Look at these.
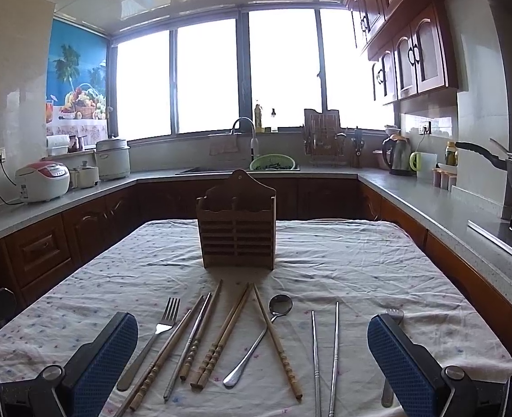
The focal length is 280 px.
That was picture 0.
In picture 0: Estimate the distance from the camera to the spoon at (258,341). 0.32 meters from the camera.
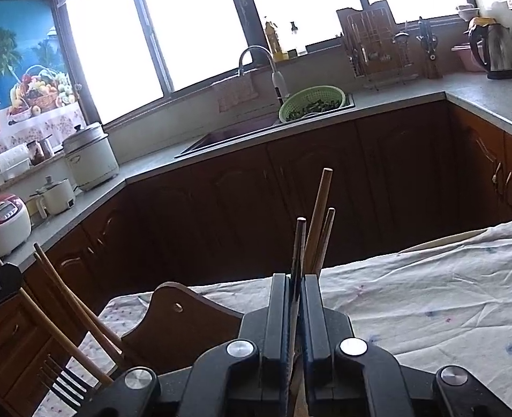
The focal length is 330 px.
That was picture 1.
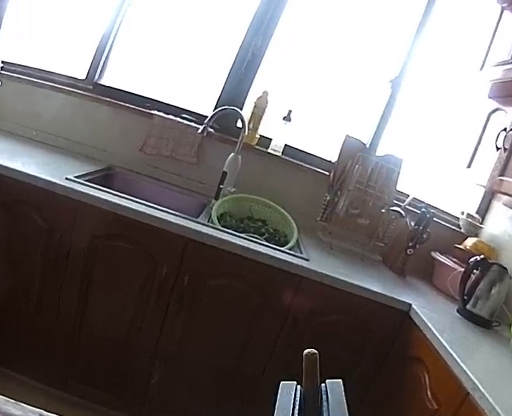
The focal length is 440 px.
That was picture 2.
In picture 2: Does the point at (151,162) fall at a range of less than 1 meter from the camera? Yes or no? No
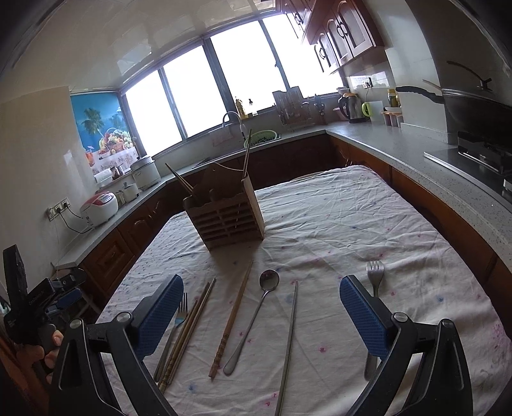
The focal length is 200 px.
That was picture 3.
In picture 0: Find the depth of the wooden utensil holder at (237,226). Estimated at 0.52 meters.
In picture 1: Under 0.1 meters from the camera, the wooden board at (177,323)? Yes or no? No
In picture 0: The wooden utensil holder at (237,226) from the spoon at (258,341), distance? Around 0.24 meters, point to point.
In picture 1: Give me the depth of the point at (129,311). Roughly 0.53 meters from the viewpoint.
